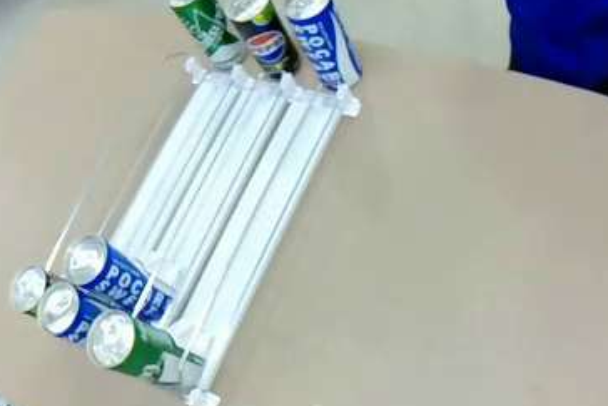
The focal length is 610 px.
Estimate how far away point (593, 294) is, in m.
0.52
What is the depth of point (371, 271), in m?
0.60
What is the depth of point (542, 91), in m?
0.61
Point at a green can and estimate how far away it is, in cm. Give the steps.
Pixel: (126, 345)
Edge pixels: (135, 374), (154, 328)
Apparent span = sqrt((154 - 135)**2 + (374 - 328)**2) = 50 px
True span ~ 4.5 cm
Distance from the camera = focal length * true span / apparent span = 610 * 4.5 / 50 = 54.9 cm
